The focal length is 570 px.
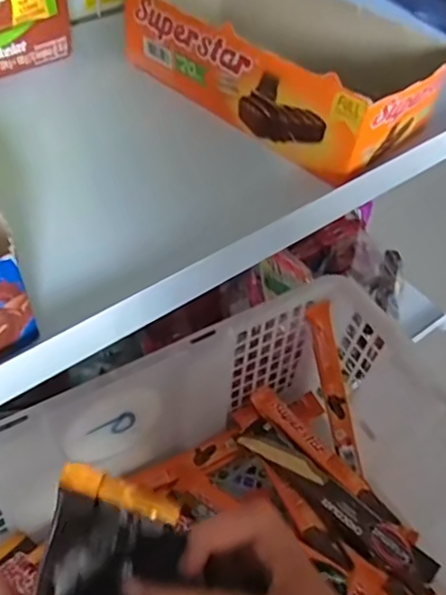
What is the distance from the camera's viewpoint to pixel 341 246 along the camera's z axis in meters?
0.843

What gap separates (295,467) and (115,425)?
0.176 meters

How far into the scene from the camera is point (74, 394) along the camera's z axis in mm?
433

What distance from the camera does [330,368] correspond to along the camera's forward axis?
548 millimetres

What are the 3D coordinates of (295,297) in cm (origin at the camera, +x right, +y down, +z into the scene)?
(6.6, 0.0, 53.0)

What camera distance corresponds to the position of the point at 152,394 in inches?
18.98

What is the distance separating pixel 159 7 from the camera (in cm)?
39.7

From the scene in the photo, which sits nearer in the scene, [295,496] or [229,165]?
[229,165]

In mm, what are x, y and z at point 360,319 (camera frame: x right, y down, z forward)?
(125, 20, 525)

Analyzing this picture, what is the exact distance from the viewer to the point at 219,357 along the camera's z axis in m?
0.504

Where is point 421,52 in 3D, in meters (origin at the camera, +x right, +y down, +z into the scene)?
(0.133, -0.164, 0.394)

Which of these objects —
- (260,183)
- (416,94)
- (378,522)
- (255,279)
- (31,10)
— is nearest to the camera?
(416,94)

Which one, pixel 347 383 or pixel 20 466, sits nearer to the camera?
pixel 20 466

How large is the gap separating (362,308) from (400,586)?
0.245 metres

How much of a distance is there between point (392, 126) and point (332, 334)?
0.226 metres

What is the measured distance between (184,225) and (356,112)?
19.4cm

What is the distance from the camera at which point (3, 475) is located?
17.23 inches

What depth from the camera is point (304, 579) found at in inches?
9.89

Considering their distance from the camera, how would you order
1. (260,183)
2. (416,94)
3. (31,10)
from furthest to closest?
(260,183) > (31,10) > (416,94)

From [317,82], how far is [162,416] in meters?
0.306

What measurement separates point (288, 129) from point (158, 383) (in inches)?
8.92

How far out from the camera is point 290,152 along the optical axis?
387 mm

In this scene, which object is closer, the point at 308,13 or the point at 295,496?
the point at 308,13
